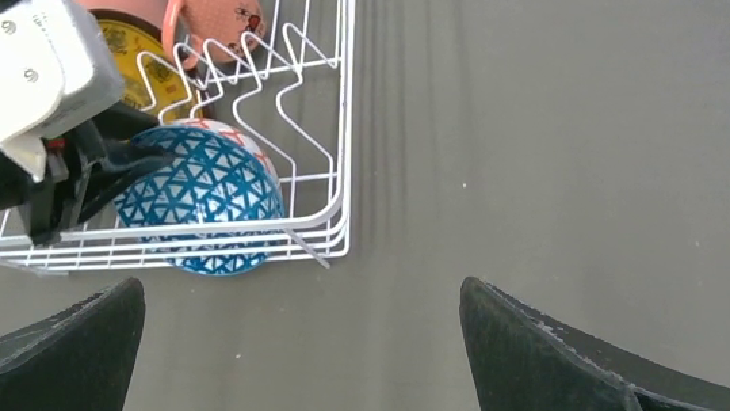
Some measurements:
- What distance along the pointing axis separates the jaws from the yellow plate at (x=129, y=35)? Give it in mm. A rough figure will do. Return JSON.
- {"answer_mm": 310}
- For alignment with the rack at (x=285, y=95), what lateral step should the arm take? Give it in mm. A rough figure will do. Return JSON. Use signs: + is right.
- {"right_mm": -21}
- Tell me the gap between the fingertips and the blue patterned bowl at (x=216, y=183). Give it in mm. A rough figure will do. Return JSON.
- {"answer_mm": 243}
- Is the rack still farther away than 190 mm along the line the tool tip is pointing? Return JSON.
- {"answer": true}
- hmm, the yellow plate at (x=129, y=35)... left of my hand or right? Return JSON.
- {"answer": "left"}
